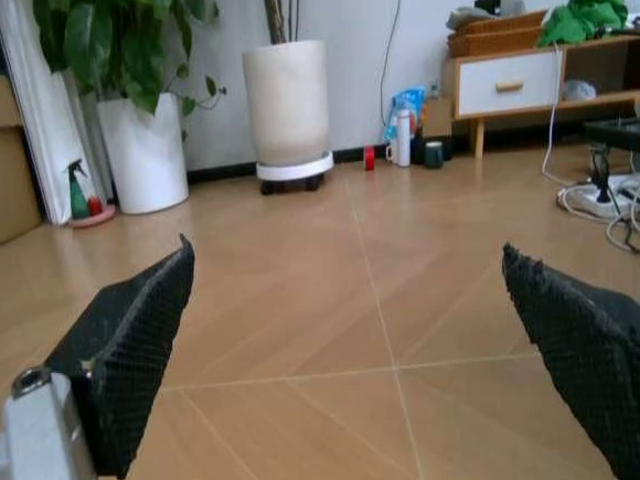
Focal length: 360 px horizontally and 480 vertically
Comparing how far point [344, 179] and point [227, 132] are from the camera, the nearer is point [344, 179].
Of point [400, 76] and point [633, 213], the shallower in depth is point [633, 213].
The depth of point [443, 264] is 1.0 m.
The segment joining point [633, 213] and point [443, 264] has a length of 0.6 m.
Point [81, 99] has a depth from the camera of 1.9 m.
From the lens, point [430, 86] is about 2.1 m away.
